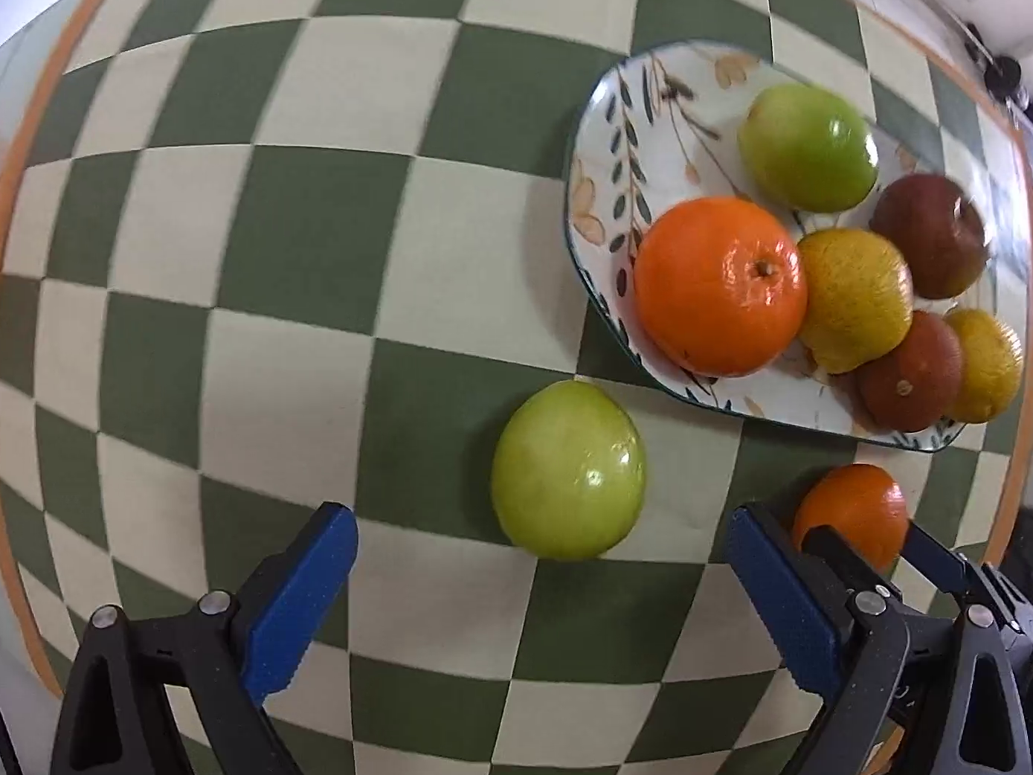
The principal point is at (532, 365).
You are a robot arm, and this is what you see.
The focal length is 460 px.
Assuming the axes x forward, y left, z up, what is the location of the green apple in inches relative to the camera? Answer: (5.3, -0.4, -1.2)
